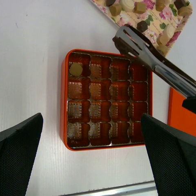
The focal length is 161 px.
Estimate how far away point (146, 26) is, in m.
0.380
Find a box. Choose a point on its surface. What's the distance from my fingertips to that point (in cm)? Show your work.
Where the fingertips would meet: at (91, 118), depth ≈ 14.9 cm
Box: at (64, 122), depth ≈ 27.4 cm
Ahead = object depth − fingertip depth = 27.4 − 14.9 = 12.5 cm
Right of the fingertips ≈ -4.9 cm
Down from the fingertips ≈ 2.2 cm
Total distance = √(ahead² + right² + down²) = √(12.5² + (-4.9)² + 2.2²) = 13.6 cm
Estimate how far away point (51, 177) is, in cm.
31.4
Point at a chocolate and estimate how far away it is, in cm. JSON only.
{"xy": [141, 7], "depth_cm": 37.3}
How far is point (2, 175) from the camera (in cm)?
8.3
